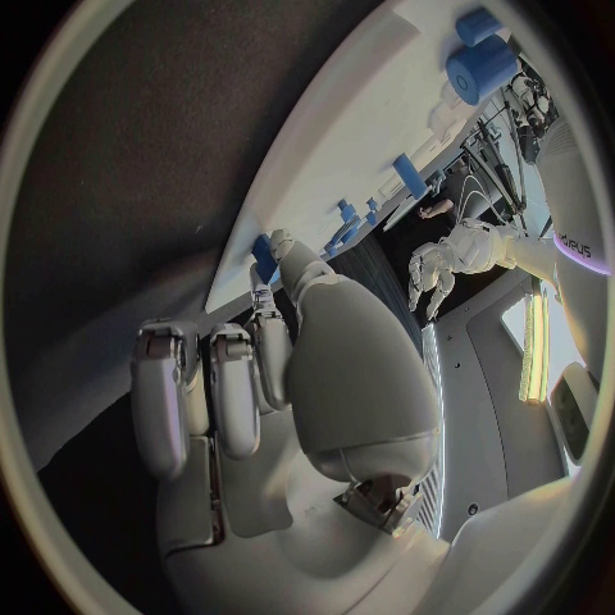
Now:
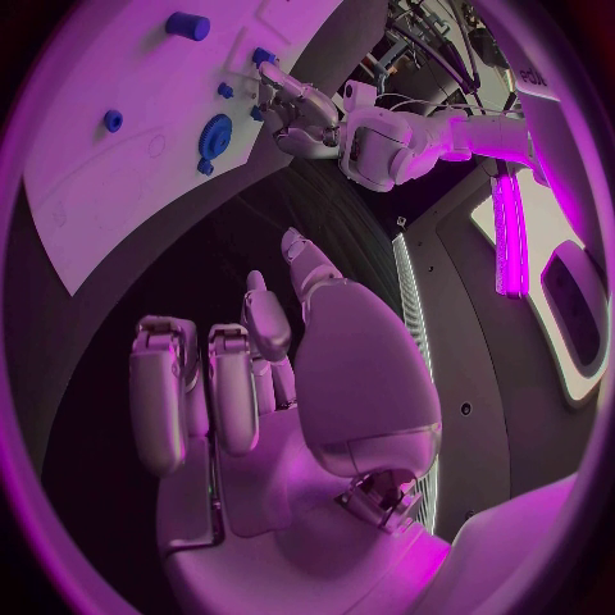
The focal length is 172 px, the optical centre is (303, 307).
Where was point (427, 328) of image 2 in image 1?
[446, 426]
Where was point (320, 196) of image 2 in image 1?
[367, 275]
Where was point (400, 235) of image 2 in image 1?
[431, 325]
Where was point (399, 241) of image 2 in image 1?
[428, 331]
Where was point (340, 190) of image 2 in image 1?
[383, 271]
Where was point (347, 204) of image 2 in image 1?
[388, 287]
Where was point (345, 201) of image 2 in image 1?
[386, 284]
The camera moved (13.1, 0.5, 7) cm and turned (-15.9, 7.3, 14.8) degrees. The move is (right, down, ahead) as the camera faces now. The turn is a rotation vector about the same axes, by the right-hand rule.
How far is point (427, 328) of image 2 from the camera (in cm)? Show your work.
In image 1: (446, 426)
Lens distortion: too large to triangulate
Depth ≈ 153.2 cm
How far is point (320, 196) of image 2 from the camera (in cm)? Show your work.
In image 1: (367, 275)
Lens distortion: too large to triangulate
Depth ≈ 144.8 cm
